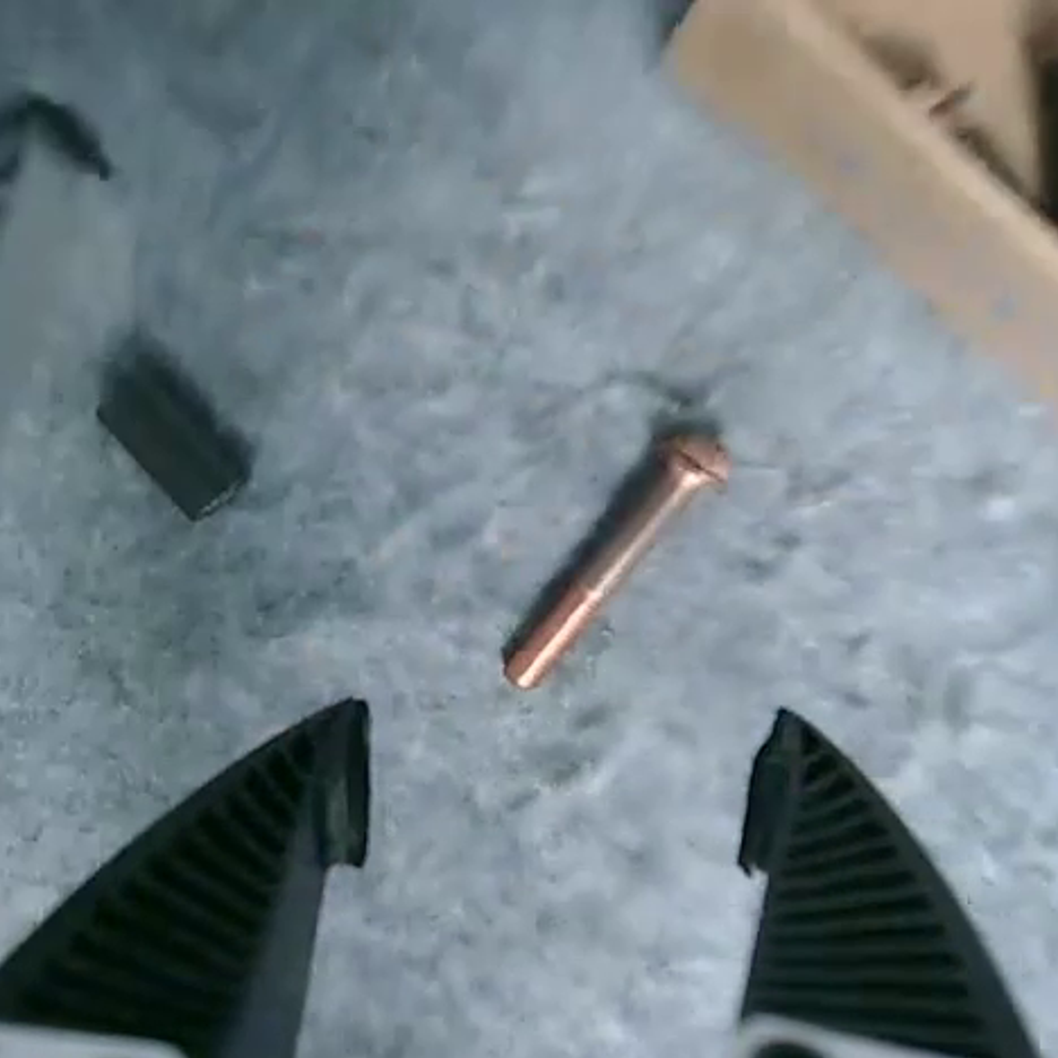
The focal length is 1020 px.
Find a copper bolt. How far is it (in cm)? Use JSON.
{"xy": [613, 568], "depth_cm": 24.0}
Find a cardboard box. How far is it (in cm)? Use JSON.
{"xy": [857, 170], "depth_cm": 21.0}
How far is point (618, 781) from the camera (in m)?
0.254
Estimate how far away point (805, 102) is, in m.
0.203
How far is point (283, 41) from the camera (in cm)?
23.3
